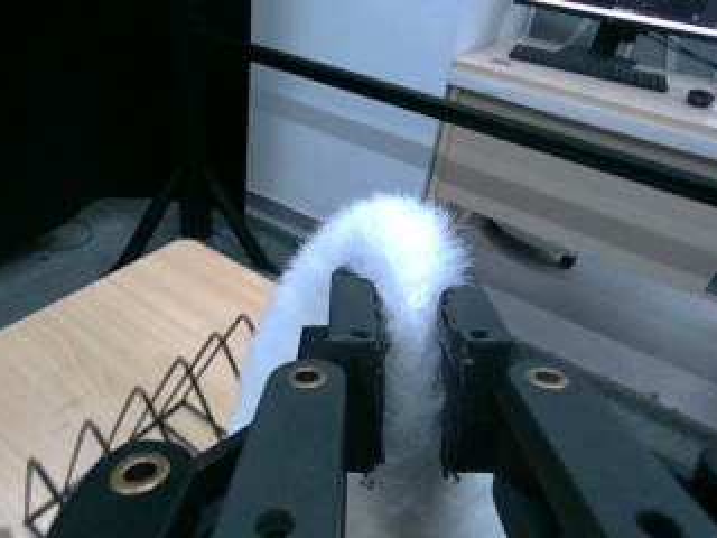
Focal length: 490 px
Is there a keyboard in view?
Yes, there is a keyboard on the desk in the background.
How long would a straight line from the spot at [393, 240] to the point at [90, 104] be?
The distance is about 1.63 m.
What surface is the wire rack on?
A light wooden tabletop.
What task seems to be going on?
The gripper seems to be picking up or moving a fluffy white item.
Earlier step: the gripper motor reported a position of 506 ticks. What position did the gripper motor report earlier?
The gripper motor reported a position of 506 ticks.
